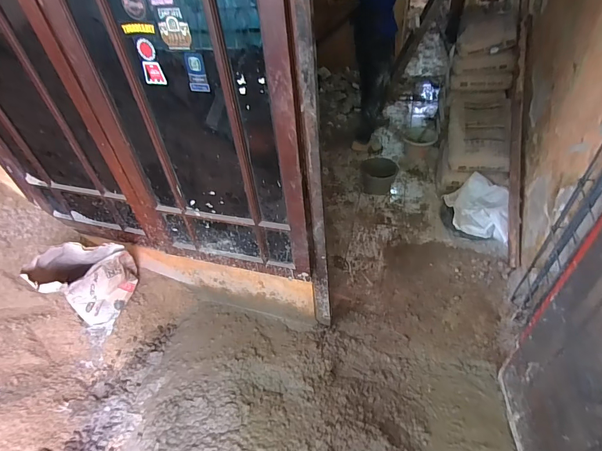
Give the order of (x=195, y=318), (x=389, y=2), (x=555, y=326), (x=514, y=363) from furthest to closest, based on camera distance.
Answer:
1. (x=389, y=2)
2. (x=195, y=318)
3. (x=514, y=363)
4. (x=555, y=326)

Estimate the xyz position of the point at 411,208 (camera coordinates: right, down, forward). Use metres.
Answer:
(0.702, -0.109, 2.183)

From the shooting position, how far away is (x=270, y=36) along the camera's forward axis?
80.4cm

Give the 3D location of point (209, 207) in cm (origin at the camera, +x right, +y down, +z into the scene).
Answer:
(-34.6, -6.7, 129.3)

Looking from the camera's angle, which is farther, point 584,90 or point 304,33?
point 584,90

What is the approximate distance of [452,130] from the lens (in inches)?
84.72

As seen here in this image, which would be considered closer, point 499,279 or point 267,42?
point 267,42

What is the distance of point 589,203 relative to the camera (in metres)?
1.15

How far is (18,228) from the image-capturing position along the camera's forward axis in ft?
5.21

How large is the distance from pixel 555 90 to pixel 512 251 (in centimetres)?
78.8

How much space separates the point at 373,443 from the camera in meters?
1.26

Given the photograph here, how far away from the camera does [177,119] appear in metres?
2.16

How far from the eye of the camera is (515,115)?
1876mm

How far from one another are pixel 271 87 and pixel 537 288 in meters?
1.35

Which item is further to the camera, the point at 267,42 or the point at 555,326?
the point at 555,326

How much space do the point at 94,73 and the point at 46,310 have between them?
1114 mm

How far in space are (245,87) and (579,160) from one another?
50.89 inches

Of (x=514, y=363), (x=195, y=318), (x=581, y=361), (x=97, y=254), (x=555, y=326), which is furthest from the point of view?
(x=195, y=318)

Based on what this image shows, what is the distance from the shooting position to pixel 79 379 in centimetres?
146.5

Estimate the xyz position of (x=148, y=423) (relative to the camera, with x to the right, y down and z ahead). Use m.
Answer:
(-0.621, 0.804, 1.396)

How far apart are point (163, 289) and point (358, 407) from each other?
1.09 m

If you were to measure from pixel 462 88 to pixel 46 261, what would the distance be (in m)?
2.45

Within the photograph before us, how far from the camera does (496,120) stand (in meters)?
2.12
